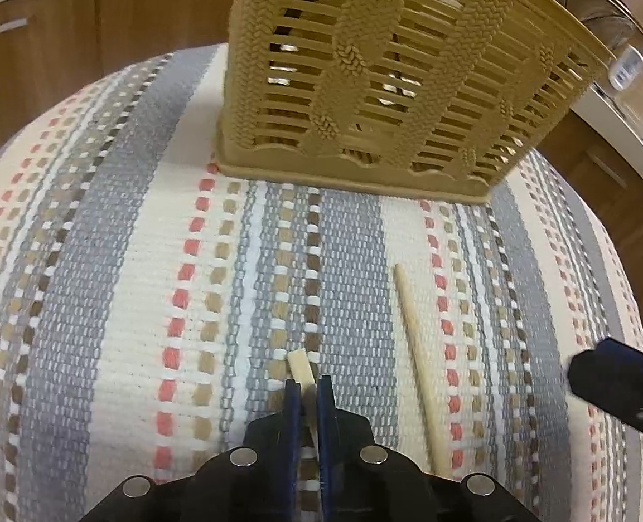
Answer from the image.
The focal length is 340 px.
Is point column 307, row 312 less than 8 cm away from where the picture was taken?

No

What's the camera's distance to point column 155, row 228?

About 14.9 cm

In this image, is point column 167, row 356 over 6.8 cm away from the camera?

Yes

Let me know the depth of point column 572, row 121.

About 38.9 cm

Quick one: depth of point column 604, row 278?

About 24.2 cm

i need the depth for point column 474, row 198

About 21.7 cm

